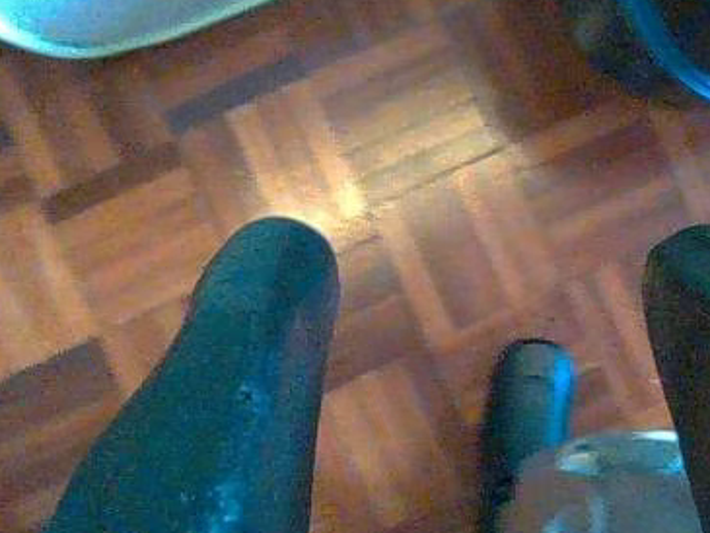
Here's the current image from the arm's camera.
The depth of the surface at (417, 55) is 26 in.
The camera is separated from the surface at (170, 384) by 3 in.
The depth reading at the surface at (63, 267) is 27 in.
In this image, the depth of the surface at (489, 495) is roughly 24 in.
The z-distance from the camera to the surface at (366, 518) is 26 in.
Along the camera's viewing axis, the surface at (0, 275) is 27 in out.
